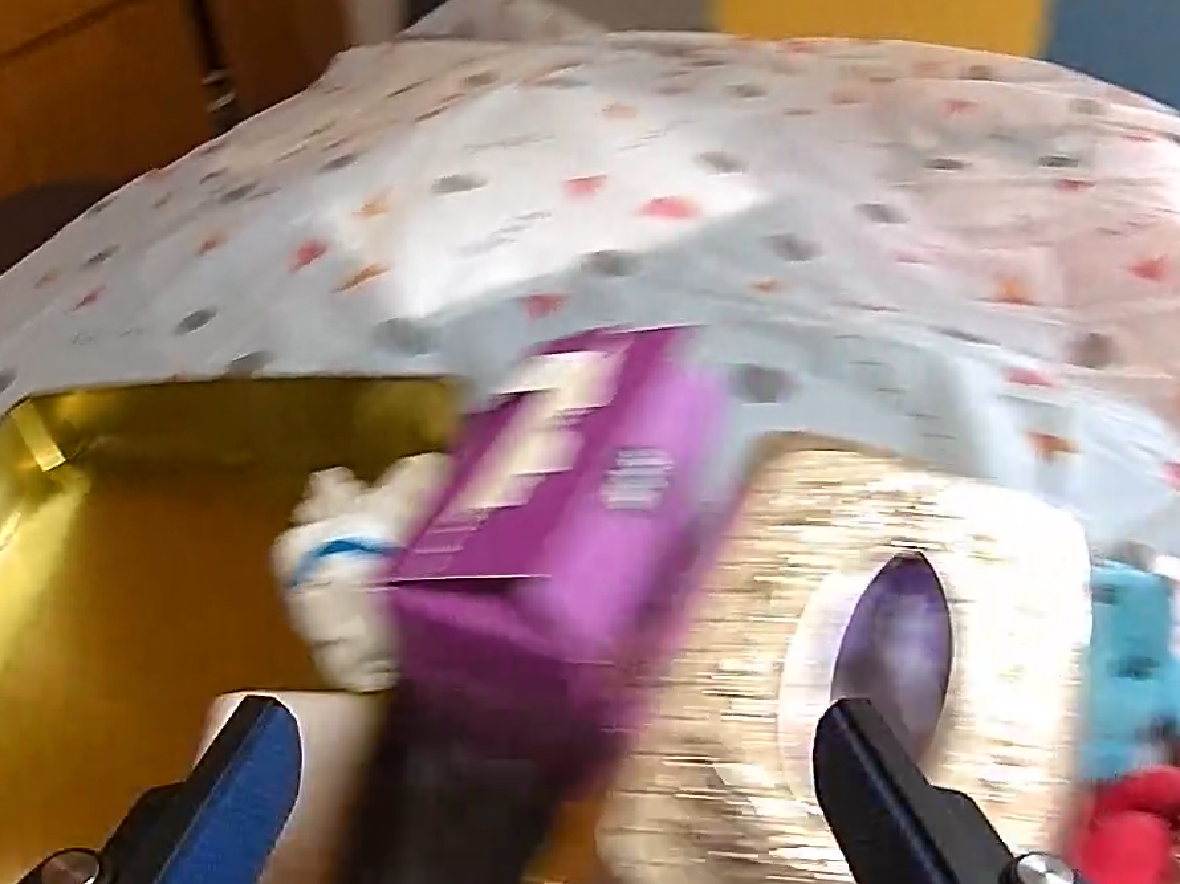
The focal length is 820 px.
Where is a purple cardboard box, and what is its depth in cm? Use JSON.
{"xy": [560, 536], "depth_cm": 17.6}
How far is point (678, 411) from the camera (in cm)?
22.2
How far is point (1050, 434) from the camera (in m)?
0.376
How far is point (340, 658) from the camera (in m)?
0.281
